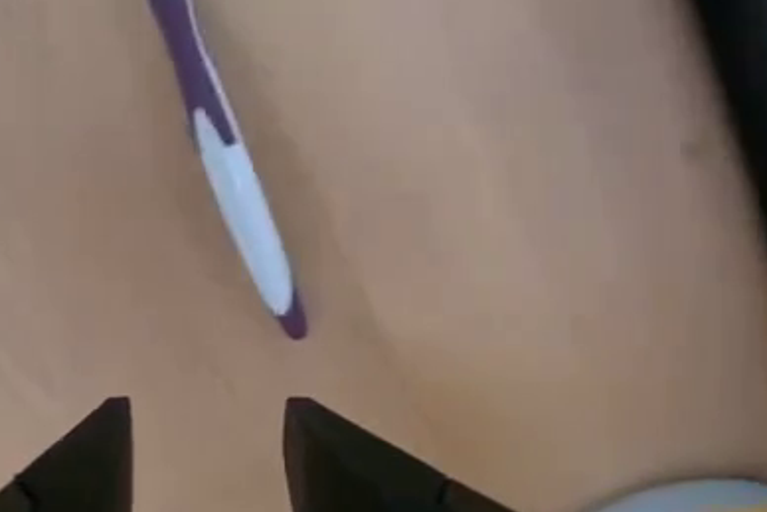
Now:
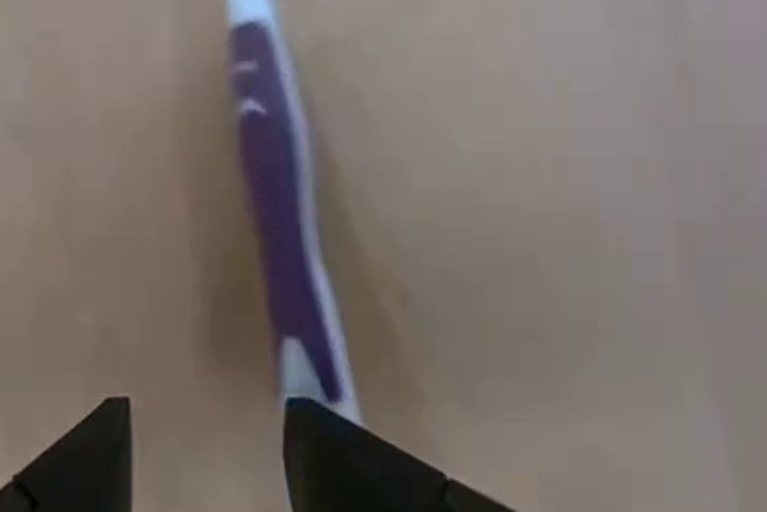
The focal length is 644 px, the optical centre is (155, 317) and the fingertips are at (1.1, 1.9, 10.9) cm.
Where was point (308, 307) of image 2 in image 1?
[205, 83]
